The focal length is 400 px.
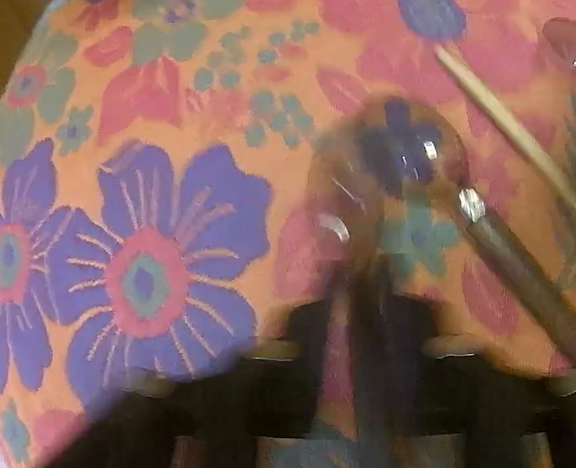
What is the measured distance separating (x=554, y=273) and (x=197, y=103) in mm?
160

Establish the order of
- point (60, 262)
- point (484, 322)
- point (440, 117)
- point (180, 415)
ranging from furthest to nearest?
point (60, 262) → point (440, 117) → point (484, 322) → point (180, 415)

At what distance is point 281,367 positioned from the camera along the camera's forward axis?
79 millimetres

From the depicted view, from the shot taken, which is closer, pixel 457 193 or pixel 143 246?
pixel 457 193

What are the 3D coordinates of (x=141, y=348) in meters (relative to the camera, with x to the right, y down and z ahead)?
(-0.058, 0.045, 0.146)

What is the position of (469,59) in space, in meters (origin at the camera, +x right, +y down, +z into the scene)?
(0.076, -0.073, 0.146)

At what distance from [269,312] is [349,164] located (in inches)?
2.36

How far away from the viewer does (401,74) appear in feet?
0.494

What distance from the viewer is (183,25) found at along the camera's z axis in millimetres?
187

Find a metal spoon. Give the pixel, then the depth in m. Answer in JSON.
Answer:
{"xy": [343, 197], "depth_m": 0.138}

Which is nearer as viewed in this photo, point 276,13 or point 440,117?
point 440,117

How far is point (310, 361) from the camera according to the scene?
81 millimetres

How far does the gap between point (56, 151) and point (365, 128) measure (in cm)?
15.7

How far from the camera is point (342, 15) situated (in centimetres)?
16.6

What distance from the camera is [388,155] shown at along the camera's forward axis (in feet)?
0.458

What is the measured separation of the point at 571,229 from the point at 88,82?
24.1 cm

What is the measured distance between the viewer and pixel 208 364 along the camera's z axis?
138 millimetres

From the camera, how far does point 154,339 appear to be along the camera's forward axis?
0.145 m
